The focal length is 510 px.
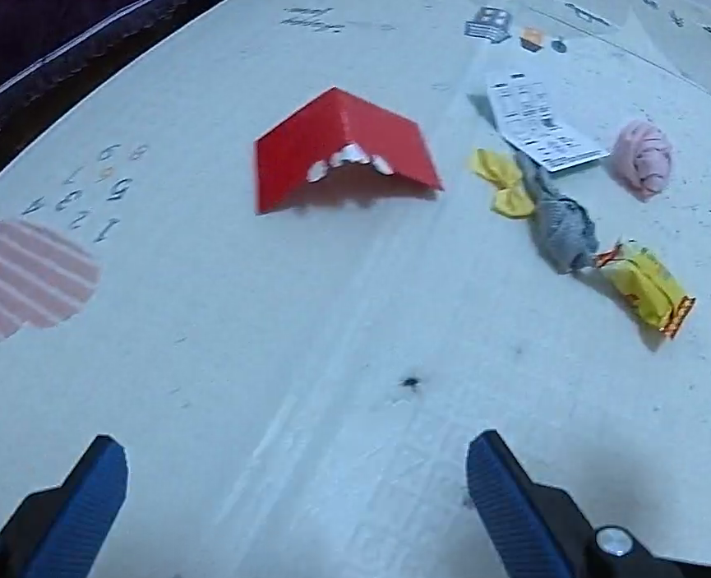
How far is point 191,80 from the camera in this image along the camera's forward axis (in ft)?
1.600

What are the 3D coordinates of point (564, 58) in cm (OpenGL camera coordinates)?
(26.0, 27.8, -53.0)

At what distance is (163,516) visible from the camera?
244 mm

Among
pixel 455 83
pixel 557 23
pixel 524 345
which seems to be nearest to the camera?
pixel 524 345

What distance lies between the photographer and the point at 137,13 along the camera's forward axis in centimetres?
55.8

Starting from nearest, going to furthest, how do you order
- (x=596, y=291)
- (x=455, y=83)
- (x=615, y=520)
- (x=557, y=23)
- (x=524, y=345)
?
(x=615, y=520) < (x=524, y=345) < (x=596, y=291) < (x=455, y=83) < (x=557, y=23)

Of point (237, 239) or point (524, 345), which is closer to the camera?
point (524, 345)

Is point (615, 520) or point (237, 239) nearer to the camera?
point (615, 520)

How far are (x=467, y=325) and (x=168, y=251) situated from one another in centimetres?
21.7

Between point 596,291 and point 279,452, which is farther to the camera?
point 596,291

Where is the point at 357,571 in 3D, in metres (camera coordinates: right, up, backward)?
(0.004, -0.150, -0.238)

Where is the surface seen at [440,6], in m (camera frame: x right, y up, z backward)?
(0.120, 0.366, -0.578)

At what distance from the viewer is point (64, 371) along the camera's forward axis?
0.290 m

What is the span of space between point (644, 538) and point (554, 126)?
0.374 m

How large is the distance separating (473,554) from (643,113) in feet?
1.667

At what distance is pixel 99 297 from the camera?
324 millimetres

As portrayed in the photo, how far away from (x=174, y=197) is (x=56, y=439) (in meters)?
0.208

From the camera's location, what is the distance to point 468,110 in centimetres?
44.9

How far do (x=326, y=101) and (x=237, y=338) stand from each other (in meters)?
0.197

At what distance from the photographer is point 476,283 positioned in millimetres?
349

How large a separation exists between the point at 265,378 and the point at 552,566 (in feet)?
0.794

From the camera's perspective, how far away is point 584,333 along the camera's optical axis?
333mm

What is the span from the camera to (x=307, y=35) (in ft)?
1.773
